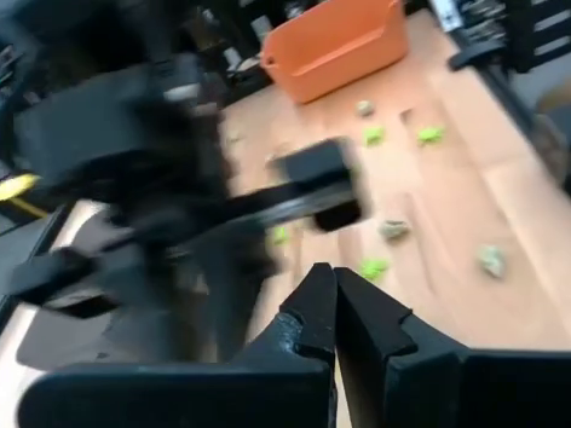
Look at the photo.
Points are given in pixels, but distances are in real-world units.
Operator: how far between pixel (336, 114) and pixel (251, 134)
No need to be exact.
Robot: 148mm.
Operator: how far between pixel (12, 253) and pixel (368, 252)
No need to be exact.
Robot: 3547mm.
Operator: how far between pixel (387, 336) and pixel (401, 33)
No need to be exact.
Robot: 537mm.
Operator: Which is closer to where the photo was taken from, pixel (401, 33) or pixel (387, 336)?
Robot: Pixel (387, 336).
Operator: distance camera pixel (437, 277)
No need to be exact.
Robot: 301mm.
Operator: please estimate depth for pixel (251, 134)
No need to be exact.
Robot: 609mm.
